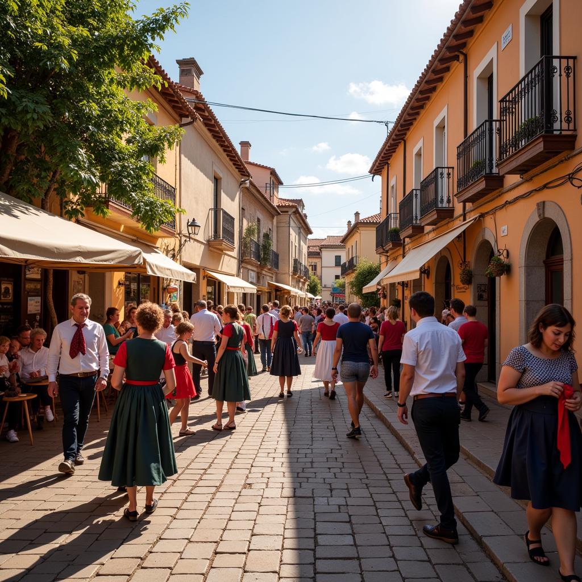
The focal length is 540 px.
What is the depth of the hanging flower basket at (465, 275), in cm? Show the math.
Edges: (466, 267), (466, 285)
Actual size ≈ 40.3 cm
Size in pixels = 285 - 267 = 18 px
Distance from the camera = focal length × actual size / size in pixels = 540 × 40.3 / 18 = 1209.0 cm
